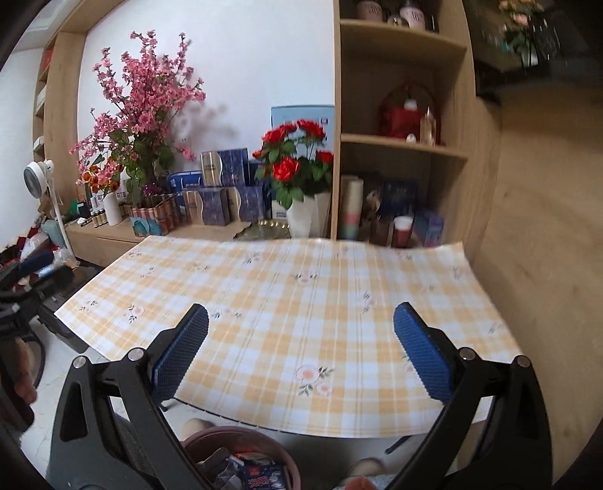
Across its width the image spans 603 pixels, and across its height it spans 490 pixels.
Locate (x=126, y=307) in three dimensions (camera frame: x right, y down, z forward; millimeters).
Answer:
(-446, 167, 450)

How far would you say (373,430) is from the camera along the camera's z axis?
0.240m

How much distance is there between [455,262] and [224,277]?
70.9cm

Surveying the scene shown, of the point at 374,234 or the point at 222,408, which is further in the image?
the point at 374,234

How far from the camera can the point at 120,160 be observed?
76.0cm

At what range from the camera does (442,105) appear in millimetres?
659

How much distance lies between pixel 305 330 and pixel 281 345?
59mm

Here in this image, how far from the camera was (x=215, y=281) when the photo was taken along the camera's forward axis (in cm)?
57.5

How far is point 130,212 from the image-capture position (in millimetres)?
856

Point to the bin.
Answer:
[241, 460]

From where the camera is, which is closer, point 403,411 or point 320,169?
point 403,411

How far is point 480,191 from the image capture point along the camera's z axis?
0.569m

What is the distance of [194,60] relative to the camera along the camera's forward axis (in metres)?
0.842

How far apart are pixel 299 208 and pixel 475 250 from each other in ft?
2.082

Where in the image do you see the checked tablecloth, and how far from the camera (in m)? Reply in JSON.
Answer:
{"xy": [302, 320], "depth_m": 0.458}

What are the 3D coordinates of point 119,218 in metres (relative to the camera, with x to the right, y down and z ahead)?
(-1.127, -0.147, 1.101)

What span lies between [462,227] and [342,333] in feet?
1.787

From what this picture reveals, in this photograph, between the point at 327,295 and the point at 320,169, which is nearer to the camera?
the point at 327,295

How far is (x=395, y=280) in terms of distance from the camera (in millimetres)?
576
